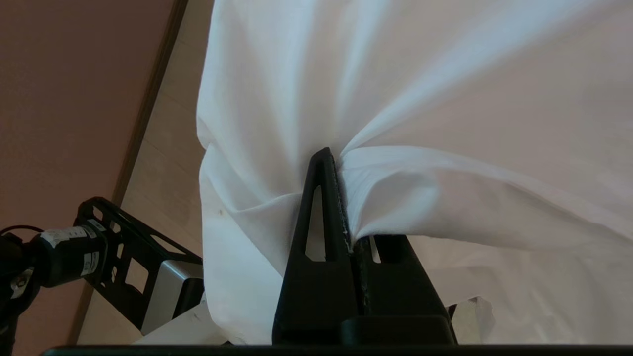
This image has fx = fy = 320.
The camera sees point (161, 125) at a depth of 49.2 in.
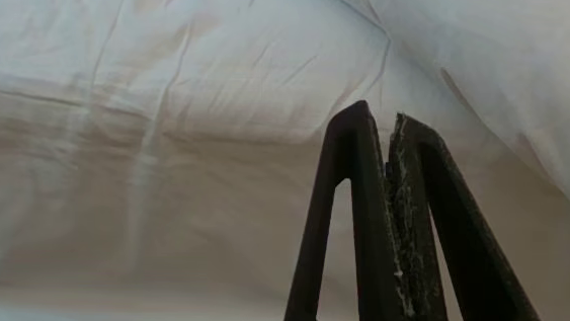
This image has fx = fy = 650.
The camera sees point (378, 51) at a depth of 15.8 in.
